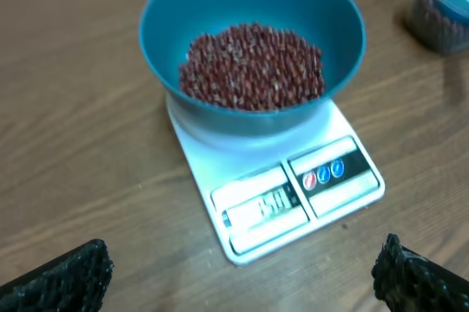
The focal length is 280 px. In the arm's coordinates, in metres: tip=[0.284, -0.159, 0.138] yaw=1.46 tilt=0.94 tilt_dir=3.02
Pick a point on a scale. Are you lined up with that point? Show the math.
Scale: at (351, 187)
Going straight down, the gripper lands at: (241, 283)
Gap right in the picture ~ 0.094 m
Gap up in the picture ~ 0.077 m
Picture right, in the arm's axes = (cos(yaw), sin(yaw)) = (cos(1.46), sin(1.46)) = (0.111, 0.994)
Picture up, in the arm's axes = (-sin(yaw), cos(yaw)) = (-0.994, 0.111)
Move = gap right * picture right + gap up * picture up = 0.094 * (0.111, 0.994) + 0.077 * (-0.994, 0.111) = (-0.066, 0.102) m
New position = tip + move = (0.284, -0.159) + (-0.066, 0.102) = (0.218, -0.057) m
Length of the move = sqrt((-0.066)**2 + 0.102**2) = 0.121 m
Lined up (within 0.02 m)? 0.121 >= 0.02, so no
